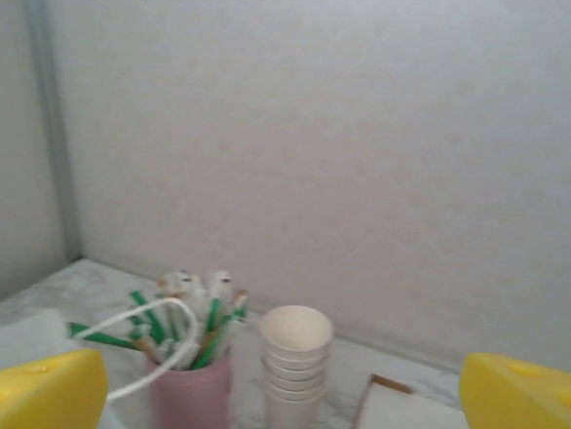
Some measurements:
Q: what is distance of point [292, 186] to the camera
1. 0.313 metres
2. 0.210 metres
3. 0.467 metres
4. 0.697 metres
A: 4
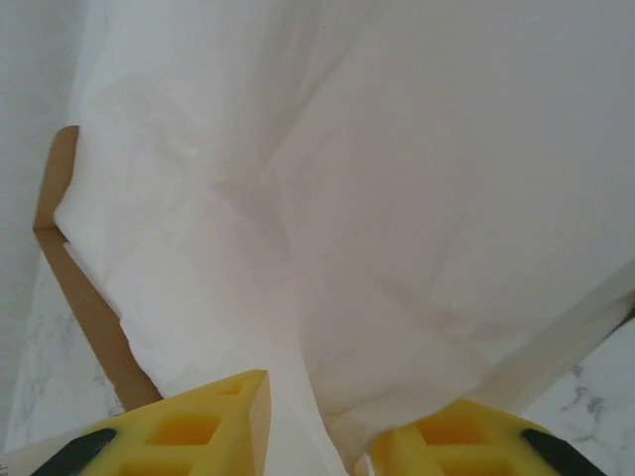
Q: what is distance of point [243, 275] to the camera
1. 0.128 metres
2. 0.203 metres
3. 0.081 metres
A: 1
